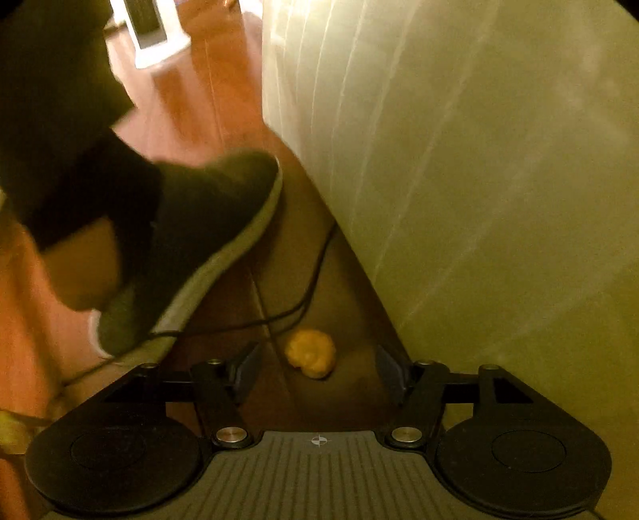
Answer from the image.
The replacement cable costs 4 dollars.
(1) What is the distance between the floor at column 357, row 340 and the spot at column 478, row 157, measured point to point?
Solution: 14.5 cm
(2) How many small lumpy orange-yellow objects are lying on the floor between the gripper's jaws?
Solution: Just one
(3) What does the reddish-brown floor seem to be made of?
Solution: Wood or wood-look boards
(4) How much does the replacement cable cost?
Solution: The replacement cable costs 4 dollars.
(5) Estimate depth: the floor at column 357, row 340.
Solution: 20.3 cm
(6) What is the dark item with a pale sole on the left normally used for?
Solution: It is worn on a foot to protect it and keep it comfortable.
